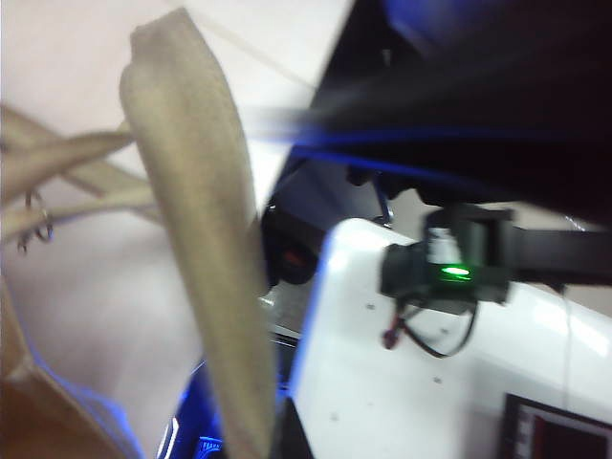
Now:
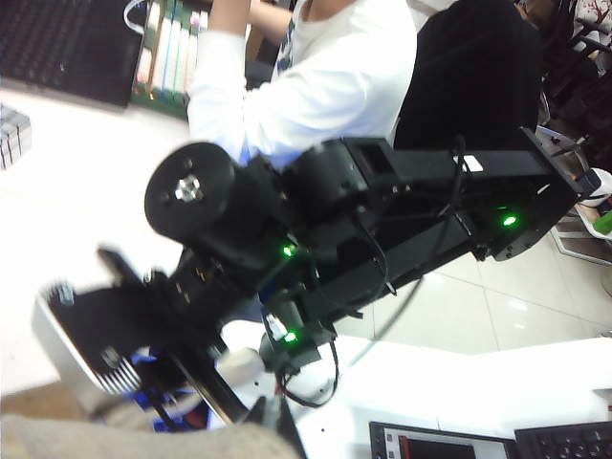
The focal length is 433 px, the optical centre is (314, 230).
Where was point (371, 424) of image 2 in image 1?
[508, 396]
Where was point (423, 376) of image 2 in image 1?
[559, 334]
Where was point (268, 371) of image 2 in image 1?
[386, 294]
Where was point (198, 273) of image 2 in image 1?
moved
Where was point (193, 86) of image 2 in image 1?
out of view
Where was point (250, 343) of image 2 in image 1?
[369, 253]
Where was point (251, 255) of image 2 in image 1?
moved
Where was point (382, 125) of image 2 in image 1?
out of view
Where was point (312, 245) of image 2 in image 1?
moved
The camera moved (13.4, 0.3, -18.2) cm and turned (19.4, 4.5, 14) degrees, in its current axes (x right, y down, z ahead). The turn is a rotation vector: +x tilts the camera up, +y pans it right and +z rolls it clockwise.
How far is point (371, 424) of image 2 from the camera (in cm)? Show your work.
Match in image 1: (508, 396)
Lens distortion: small
Without the rotation = (508, 396) rotated by (-19.4, -4.5, -14) degrees = (560, 522)
Parallax in x = 560 - 371 = 189 px
Pixels from centre = 560 - 314 = 246 px
Depth = (focal length * move right - pixels from centre * move ahead) / parallax = (433 * 13.4 - 246 * (-18.2)) / 189 = (5802.2 - (-4477.2)) / 189 = 10279.4 / 189 = 54.4 cm
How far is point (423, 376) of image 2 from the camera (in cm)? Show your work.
Match in image 1: (559, 334)
Lens distortion: small
Without the rotation = (559, 334) rotated by (-19.4, -4.5, -14) degrees = (580, 431)
Parallax in x = 580 - 423 = 157 px
Pixels from centre = 580 - 314 = 266 px
Depth = (focal length * move right - pixels from centre * move ahead) / parallax = (433 * 13.4 - 266 * (-18.2)) / 157 = (5802.2 - (-4841.2)) / 157 = 10643.4 / 157 = 67.8 cm
